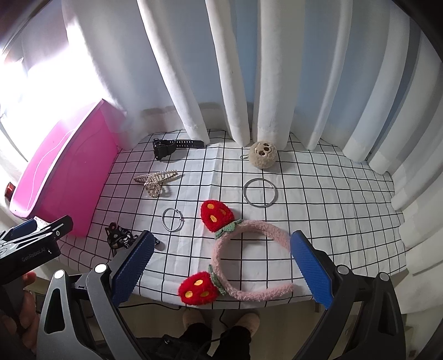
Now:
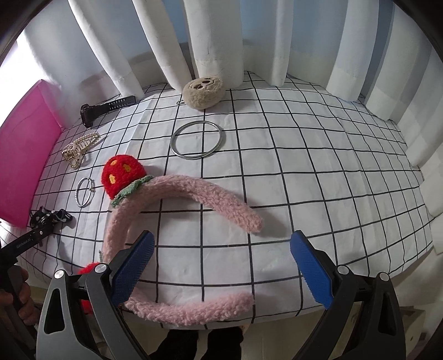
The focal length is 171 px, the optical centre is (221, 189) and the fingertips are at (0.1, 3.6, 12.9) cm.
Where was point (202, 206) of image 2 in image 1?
[267, 237]
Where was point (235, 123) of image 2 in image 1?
[283, 182]
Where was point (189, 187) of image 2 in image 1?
[264, 227]
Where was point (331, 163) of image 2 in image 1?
[337, 213]
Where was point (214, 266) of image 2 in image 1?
[274, 270]
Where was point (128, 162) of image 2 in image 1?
[223, 208]
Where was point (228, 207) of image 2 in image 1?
[283, 240]
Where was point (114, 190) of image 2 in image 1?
[217, 226]
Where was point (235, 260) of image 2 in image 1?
[284, 267]
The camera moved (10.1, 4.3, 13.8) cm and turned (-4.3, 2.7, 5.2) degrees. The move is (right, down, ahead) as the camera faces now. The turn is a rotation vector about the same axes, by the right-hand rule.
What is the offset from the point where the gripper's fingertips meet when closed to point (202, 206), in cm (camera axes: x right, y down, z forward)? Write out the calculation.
In image 1: (267, 237)
Lens distortion: too large to triangulate
Estimated depth ≈ 18.4 cm
Right of the camera = (x - centre x) × depth / focal length = (202 - 221) × 18.4 / 171 = -2.0 cm
Down from the camera = (y - centre y) × depth / focal length = (206 - 189) × 18.4 / 171 = 1.8 cm
From the fingertips = (right, down, depth) - fingertips = (-2.0, 1.8, 18.4) - (0.1, 3.6, 12.9) = (-2.1, -1.8, 5.5) cm
Between the fingers? no
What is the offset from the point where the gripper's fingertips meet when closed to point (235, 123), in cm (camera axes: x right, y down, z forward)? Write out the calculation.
In image 1: (283, 182)
Lens distortion: too large to triangulate
Estimated depth ≈ 24.0 cm
Right of the camera ≈ 2.1 cm
Down from the camera ≈ -9.9 cm
From the fingertips = (right, down, depth) - fingertips = (2.1, -9.9, 24.0) - (0.1, 3.6, 12.9) = (2.0, -13.5, 11.1) cm
Between the fingers? no
